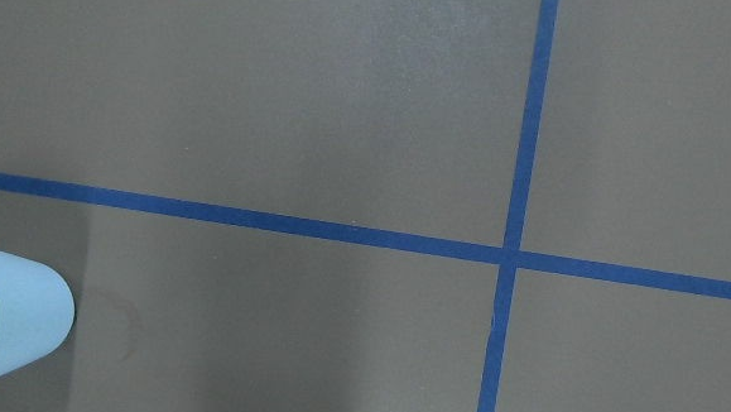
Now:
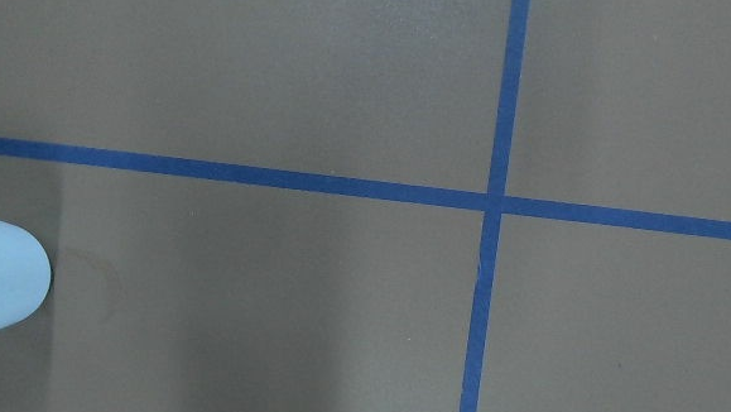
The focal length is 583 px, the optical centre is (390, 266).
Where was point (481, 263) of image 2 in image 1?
[495, 315]
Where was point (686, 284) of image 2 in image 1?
[696, 343]
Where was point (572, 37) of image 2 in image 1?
[589, 100]
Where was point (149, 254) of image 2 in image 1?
[171, 296]
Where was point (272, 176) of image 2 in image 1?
[294, 224]
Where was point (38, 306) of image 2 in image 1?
[59, 343]
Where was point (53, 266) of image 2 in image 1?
[77, 304]
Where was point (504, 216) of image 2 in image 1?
[519, 271]
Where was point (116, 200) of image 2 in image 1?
[142, 242]
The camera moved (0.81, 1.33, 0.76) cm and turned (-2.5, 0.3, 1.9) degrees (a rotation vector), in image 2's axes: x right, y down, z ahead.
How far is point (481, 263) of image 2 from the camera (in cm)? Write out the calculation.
Match in image 1: (495, 315)
Lens distortion: small
With the camera's turn undone = (495, 315) rotated by (2.5, -0.3, -1.9) degrees = (493, 286)
Disparity in y = 286 - 263 = 23 px
Pixels from centre = 286 - 266 = 20 px
Depth = (focal length * move down - pixels from centre * move ahead) / disparity = (583 * 1.33 - 20 * 0.76) / 23 = (775.39 - 15.2) / 23 = 760.19 / 23 = 33.1 cm
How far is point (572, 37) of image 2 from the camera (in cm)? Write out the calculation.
Match in image 1: (589, 100)
Lens distortion: small
With the camera's turn undone = (589, 100) rotated by (2.5, -0.3, -1.9) degrees = (582, 66)
Disparity in y = 66 - 37 = 29 px
Pixels from centre = 66 - 266 = -200 px
Depth = (focal length * move down - pixels from centre * move ahead) / disparity = (583 * 1.33 - (-200) * 0.76) / 29 = (775.39 - (-152)) / 29 = 927.39 / 29 = 32.0 cm
